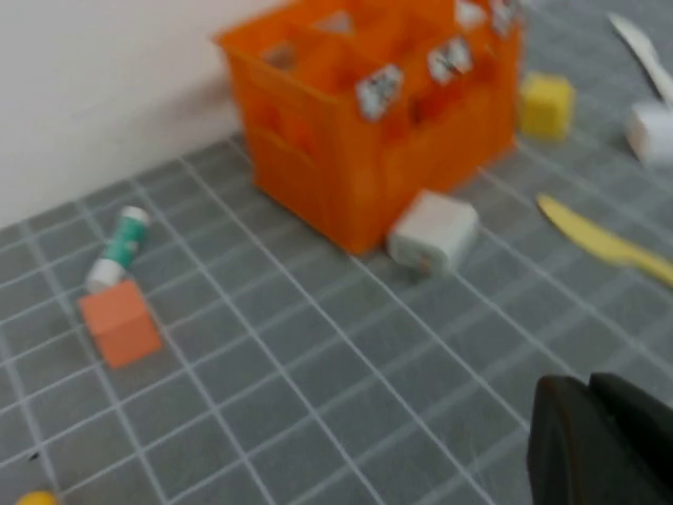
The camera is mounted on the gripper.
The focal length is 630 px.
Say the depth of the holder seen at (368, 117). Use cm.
Looks like 41.9 cm.
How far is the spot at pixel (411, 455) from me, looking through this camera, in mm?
369 mm.
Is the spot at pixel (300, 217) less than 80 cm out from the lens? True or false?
True.
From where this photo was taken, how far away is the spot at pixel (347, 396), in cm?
The spot at pixel (347, 396) sits about 40.0 cm away.
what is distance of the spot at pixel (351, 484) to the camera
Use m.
Looks like 0.360 m.
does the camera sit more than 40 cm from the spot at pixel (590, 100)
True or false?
True.
